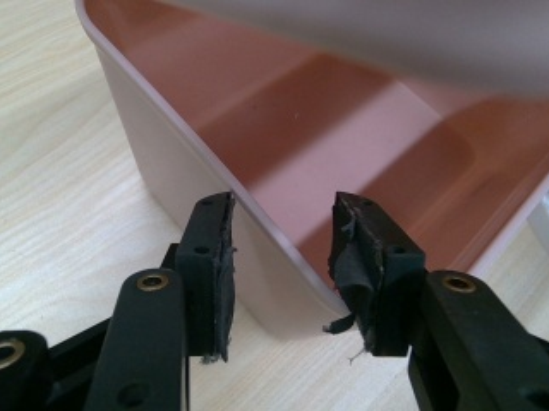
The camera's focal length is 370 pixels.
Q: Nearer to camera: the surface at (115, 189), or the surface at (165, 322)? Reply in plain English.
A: Comparing the surface at (115, 189) with the surface at (165, 322), the nearer to the camera is the surface at (165, 322).
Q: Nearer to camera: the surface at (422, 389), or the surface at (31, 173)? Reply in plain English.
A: Comparing the surface at (422, 389) with the surface at (31, 173), the nearer to the camera is the surface at (422, 389).
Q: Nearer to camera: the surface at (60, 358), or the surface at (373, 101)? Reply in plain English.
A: Comparing the surface at (60, 358) with the surface at (373, 101), the nearer to the camera is the surface at (60, 358).
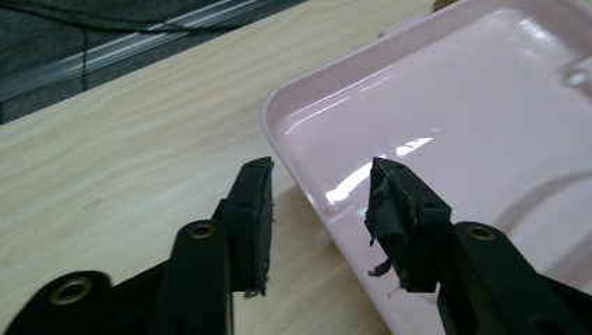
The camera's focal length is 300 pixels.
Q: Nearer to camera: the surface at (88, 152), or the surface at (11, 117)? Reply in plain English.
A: Comparing the surface at (88, 152) with the surface at (11, 117), the nearer to the camera is the surface at (88, 152).
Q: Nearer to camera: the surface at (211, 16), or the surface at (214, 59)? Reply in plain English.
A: Comparing the surface at (211, 16) with the surface at (214, 59), the nearer to the camera is the surface at (214, 59).
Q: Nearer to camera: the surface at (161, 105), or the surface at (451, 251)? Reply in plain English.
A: Comparing the surface at (161, 105) with the surface at (451, 251), the nearer to the camera is the surface at (451, 251).
